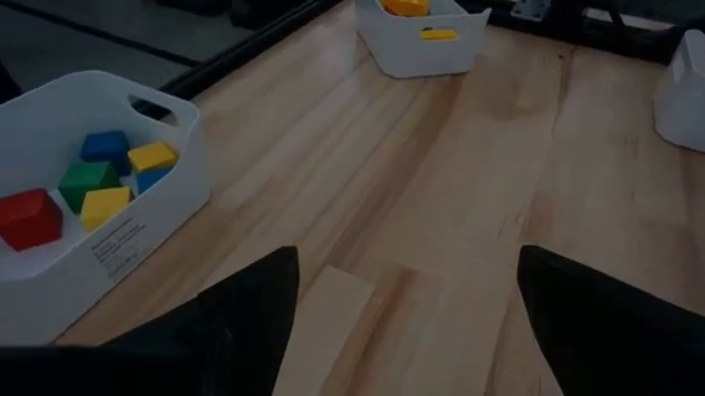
Input: Swiping the blue cube located at (104, 148) toward the gripper: left or right, from the camera's view?
Output: right
Input: Which word, left or right, makes 'the blue cube located at (104, 148) is not to the ___ of the gripper' true from the camera's view?
Output: right
